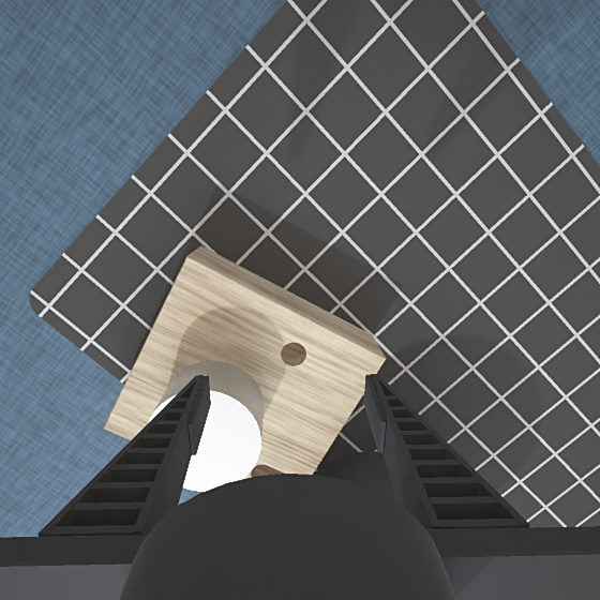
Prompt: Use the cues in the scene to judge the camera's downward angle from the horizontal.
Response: roughly 75 deg

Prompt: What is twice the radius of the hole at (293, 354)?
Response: roughly 1.2 centimetres

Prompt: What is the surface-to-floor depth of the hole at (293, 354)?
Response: roughly 1.0 centimetres

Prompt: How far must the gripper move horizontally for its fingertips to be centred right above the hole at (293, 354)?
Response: roughly 1.1 centimetres

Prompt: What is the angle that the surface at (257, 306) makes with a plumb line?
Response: roughly 90 deg

